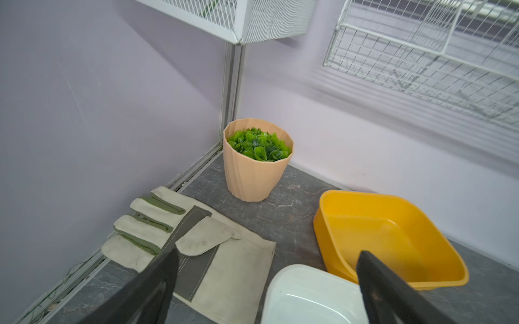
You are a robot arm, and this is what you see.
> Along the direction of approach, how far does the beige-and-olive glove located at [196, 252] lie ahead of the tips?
Still 127 millimeters.
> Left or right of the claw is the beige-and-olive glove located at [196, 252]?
Pretty sure it's left.
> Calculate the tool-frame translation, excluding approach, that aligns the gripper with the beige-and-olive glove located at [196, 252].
It's 99 millimeters left and 157 millimeters down.
